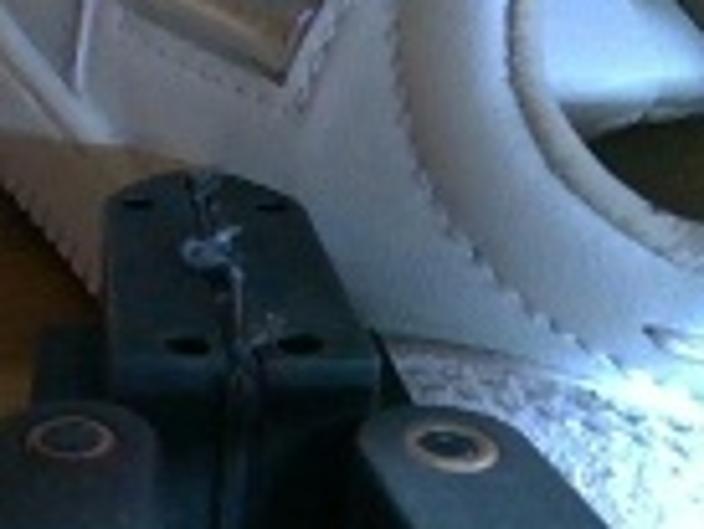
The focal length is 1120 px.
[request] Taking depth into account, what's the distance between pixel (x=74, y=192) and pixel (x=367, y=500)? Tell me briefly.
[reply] 56 mm
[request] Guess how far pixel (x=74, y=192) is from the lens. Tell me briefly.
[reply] I'd estimate 114 mm.
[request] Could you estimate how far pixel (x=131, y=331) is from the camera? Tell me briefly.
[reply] The depth is 81 mm.
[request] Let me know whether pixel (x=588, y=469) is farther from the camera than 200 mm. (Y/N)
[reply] N
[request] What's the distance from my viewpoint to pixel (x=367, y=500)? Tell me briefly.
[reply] Approximately 72 mm.
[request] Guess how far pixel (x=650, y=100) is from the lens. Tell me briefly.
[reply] 141 mm, roughly.
